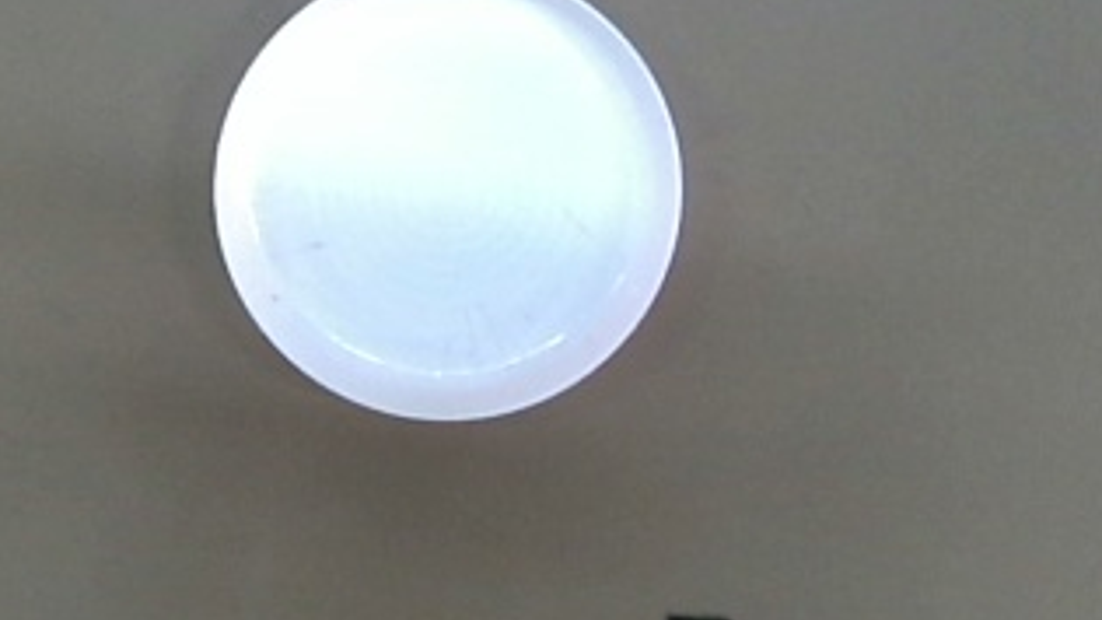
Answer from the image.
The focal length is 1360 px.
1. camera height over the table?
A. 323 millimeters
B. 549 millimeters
B
